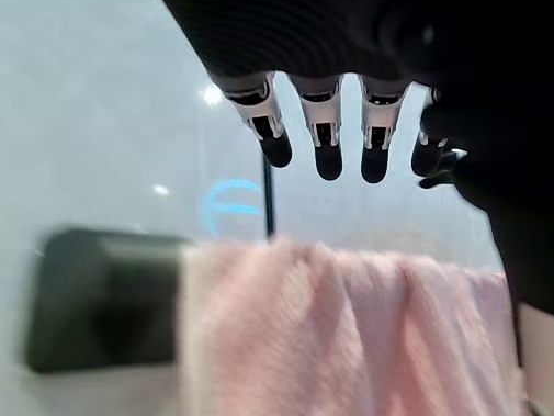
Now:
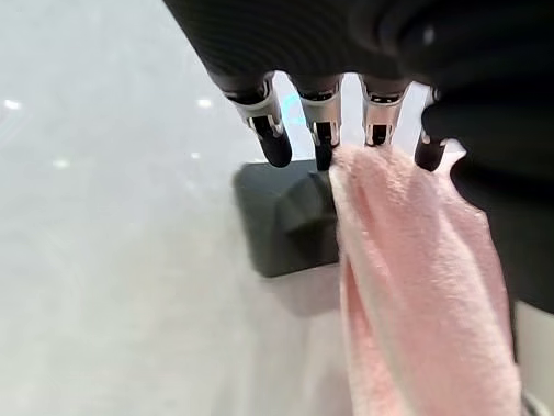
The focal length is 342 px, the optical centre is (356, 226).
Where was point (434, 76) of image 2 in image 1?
on the gripper
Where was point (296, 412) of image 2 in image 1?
out of view
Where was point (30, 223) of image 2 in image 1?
out of view
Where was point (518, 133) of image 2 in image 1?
on the gripper
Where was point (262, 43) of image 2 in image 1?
on the gripper
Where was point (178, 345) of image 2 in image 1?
out of view
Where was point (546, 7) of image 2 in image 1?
on the gripper
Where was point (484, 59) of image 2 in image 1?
on the gripper
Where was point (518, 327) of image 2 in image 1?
on the gripper
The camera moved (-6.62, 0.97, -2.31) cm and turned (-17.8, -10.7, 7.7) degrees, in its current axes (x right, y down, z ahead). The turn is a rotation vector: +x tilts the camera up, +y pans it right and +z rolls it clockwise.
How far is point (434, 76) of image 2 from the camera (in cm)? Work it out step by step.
In image 1: it moves with the camera, so can't triangulate
Estimated depth ≈ 6.3 cm
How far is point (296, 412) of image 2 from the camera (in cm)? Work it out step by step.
In image 1: out of view, so can't triangulate
Estimated depth ≈ 20.9 cm
